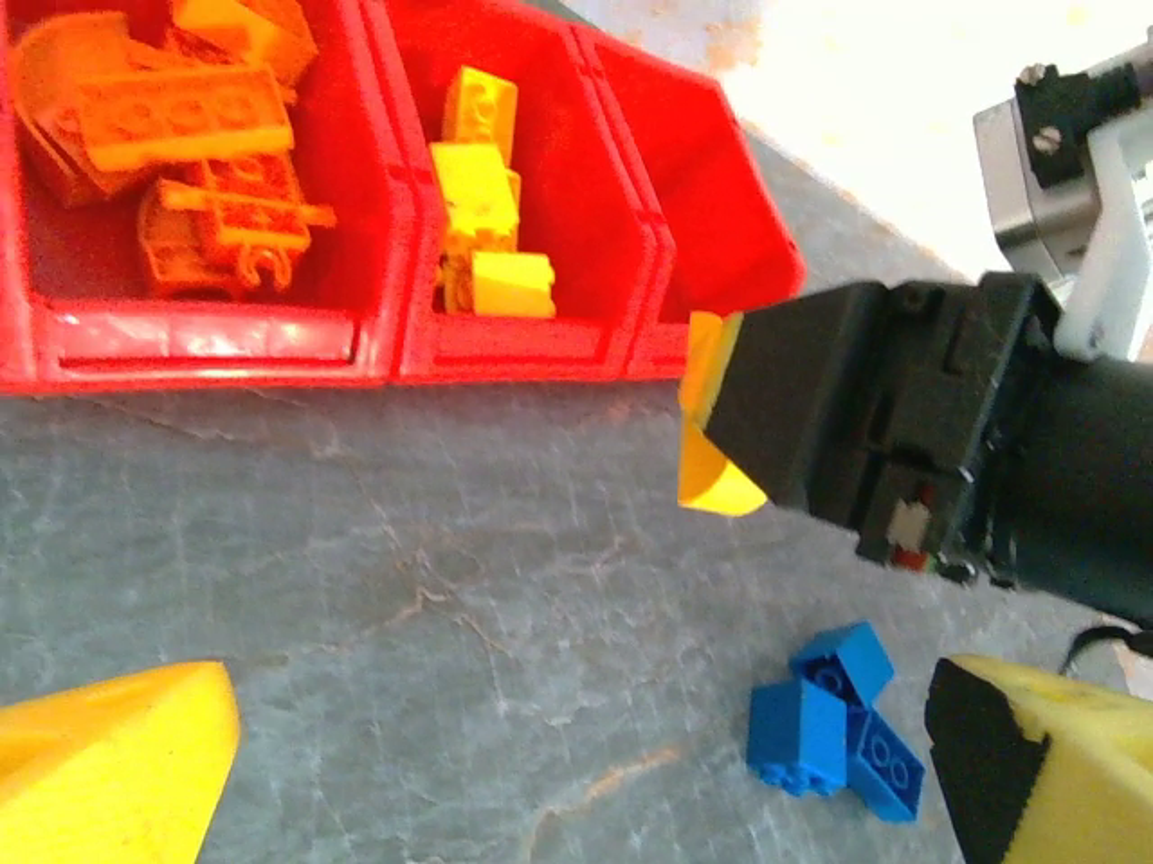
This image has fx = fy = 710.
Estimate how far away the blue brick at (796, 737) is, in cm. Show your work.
Physical size ≈ 5.2 cm
Edges: (795, 796), (798, 681)
Size in the image = √((798 − 795)² + (796 − 681)²) = 115 px
Depth = focal length × physical size / size in the image = 710 × 5.2 / 115 = 32.1 cm
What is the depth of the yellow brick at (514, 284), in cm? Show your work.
Physical size ≈ 2.8 cm
Edges: (514, 252), (514, 315)
Size in the image = 315 − 252 = 63 px
Depth = focal length × physical size / size in the image = 710 × 2.8 / 63 = 31.6 cm
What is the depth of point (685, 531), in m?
0.37
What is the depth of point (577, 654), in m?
0.30
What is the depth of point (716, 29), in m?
0.57
